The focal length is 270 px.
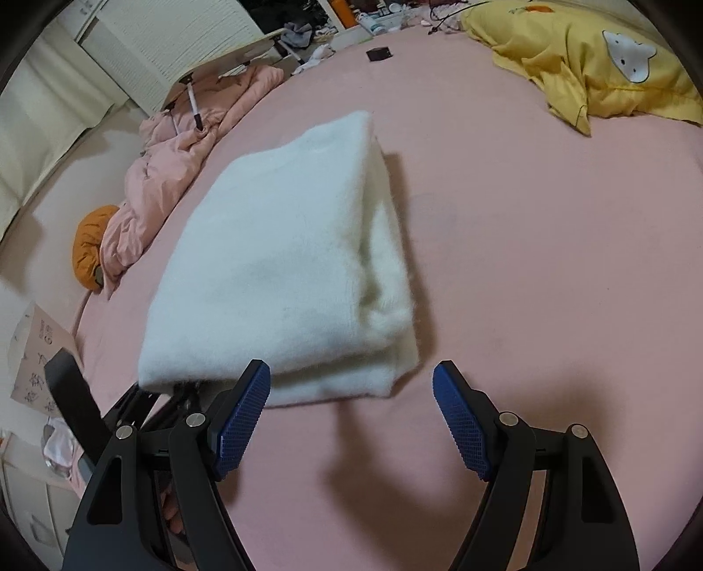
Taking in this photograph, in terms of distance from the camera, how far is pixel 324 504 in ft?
0.414

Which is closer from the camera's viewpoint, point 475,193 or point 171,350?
point 171,350

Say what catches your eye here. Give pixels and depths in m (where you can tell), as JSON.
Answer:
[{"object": "yellow pillow", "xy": [593, 57]}, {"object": "white garment", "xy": [272, 263], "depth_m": 0.143}]

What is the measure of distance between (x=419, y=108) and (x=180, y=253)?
32.6 centimetres

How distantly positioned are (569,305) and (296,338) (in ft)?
0.492

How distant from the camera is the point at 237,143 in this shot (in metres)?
0.592

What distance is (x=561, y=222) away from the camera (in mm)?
139

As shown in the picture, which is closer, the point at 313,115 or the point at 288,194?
the point at 288,194

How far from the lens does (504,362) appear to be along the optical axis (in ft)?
0.407

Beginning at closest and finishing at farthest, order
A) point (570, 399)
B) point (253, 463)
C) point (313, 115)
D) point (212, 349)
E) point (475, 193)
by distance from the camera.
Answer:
point (570, 399), point (212, 349), point (253, 463), point (475, 193), point (313, 115)

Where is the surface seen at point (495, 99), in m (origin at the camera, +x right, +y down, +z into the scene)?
(0.179, -0.239, 0.231)

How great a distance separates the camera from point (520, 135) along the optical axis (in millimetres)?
189

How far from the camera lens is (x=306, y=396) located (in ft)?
0.517

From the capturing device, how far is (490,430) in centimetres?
6.6

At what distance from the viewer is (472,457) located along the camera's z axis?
68 millimetres

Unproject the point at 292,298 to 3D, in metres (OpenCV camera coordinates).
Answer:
(-0.027, 0.001, 0.127)

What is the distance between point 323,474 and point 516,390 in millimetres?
120

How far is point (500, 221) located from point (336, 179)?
0.114 meters
